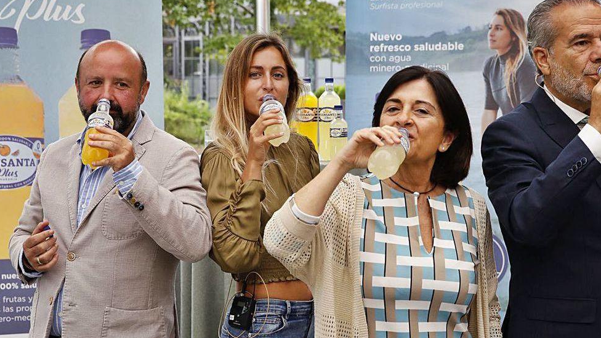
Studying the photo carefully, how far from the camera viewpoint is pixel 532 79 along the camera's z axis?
353 cm

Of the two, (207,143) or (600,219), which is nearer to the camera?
(600,219)

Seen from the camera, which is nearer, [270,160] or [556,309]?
[556,309]

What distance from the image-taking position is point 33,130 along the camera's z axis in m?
3.26

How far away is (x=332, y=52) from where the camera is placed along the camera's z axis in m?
8.71

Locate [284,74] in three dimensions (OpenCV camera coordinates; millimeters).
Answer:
(-54, -311, 2417)

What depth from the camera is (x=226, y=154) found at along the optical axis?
2.24 m

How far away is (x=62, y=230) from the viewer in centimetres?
206

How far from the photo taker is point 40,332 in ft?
6.76

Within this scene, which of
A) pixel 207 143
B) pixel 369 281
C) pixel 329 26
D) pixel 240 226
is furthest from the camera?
pixel 329 26

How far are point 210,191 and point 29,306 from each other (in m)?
1.53

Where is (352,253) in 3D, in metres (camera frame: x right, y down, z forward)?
(0.13, 0.20, 1.78)

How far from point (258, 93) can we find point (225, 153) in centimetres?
24

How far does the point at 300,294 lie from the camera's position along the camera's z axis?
2.25 metres

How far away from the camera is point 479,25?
3610mm

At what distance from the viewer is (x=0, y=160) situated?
3.23 m

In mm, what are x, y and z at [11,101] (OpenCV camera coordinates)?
(-1264, -294, 3239)

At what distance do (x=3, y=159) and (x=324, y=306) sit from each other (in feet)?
6.63

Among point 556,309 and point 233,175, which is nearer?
point 556,309

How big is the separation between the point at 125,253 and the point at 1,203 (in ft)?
4.80

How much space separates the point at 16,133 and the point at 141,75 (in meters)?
1.37

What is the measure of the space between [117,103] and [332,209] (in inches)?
27.4

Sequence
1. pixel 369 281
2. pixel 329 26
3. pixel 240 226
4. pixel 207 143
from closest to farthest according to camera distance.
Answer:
pixel 369 281
pixel 240 226
pixel 207 143
pixel 329 26
